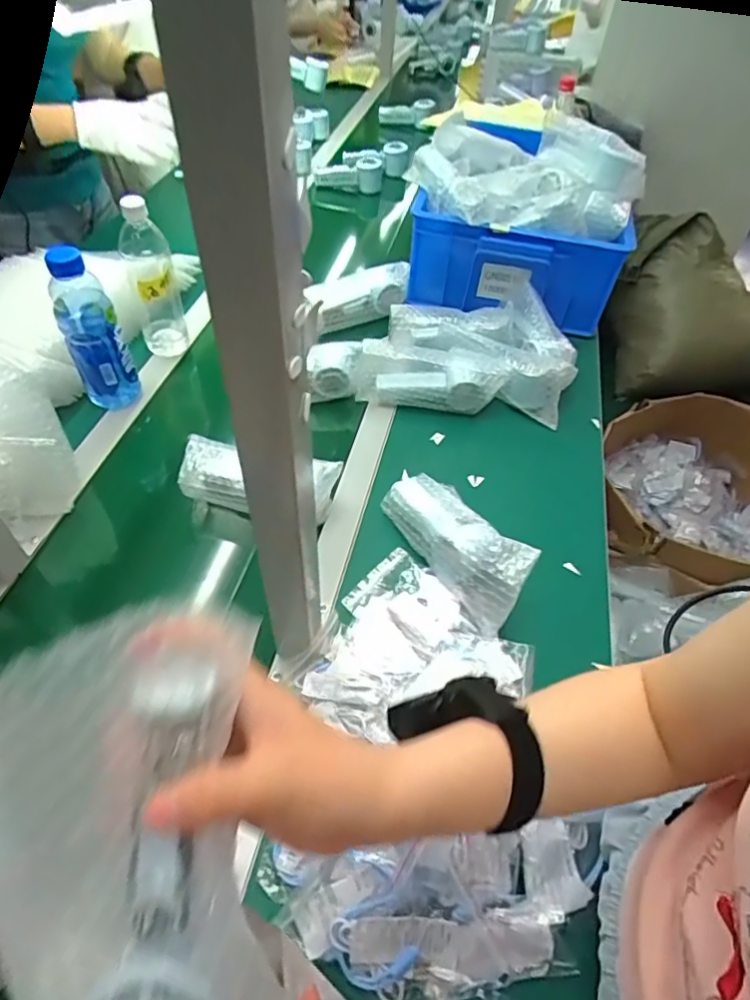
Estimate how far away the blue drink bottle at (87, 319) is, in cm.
74.0
